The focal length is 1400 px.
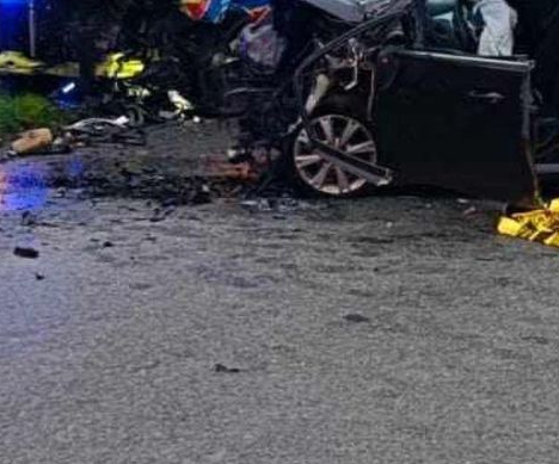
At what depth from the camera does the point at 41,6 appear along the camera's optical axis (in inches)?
436

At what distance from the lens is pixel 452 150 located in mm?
7811

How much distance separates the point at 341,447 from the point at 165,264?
249cm

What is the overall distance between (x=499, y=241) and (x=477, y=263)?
0.52 metres

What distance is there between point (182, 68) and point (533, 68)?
3.91 metres

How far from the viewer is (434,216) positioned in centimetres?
822

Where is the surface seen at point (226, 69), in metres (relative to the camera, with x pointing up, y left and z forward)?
(1.05, 0.34, 9.01)

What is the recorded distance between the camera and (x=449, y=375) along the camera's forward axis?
542 centimetres

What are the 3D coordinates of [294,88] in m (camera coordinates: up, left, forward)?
(0.84, -0.09, 8.20)

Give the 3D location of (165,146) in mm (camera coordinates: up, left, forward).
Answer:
(633, 839, 10269)

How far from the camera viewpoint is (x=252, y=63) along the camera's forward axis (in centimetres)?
855

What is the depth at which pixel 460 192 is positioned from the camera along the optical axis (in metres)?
7.98

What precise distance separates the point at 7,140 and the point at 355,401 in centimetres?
615

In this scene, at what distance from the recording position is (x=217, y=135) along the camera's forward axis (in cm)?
1071

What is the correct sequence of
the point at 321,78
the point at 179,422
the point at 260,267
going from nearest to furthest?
the point at 179,422
the point at 260,267
the point at 321,78

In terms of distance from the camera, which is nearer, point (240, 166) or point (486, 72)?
point (486, 72)

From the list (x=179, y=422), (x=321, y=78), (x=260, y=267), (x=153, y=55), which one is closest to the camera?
(x=179, y=422)

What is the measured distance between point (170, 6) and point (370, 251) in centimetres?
416

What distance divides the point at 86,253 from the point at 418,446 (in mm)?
2907

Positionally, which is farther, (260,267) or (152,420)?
(260,267)

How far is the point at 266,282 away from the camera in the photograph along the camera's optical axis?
6.67 meters

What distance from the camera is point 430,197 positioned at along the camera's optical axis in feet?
28.5

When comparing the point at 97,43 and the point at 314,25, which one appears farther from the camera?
the point at 97,43
